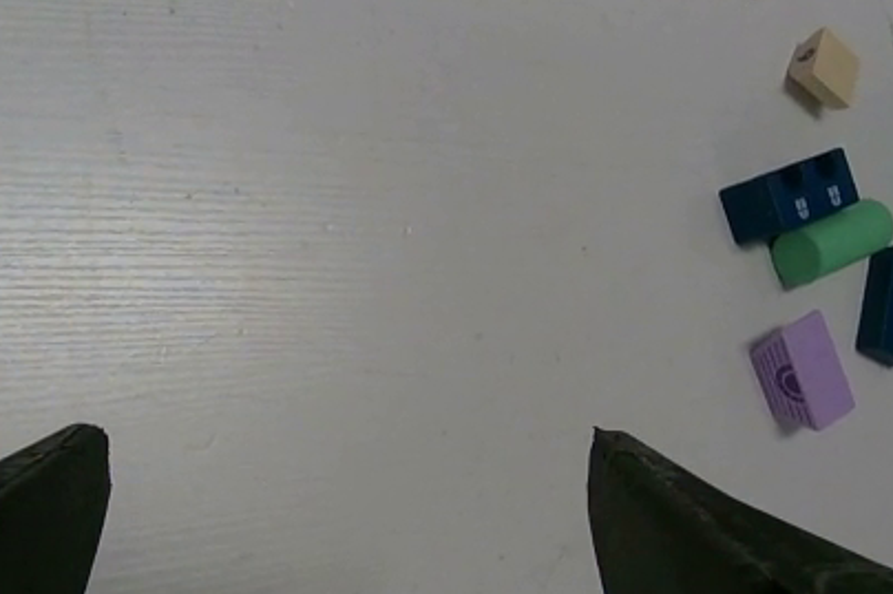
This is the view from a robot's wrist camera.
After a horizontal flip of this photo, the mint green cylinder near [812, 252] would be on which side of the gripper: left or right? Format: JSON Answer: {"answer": "left"}
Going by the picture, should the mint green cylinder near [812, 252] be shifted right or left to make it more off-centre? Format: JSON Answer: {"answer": "right"}
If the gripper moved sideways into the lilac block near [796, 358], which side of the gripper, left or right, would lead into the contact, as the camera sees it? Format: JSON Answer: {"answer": "right"}
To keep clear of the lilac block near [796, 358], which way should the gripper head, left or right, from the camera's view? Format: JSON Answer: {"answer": "left"}
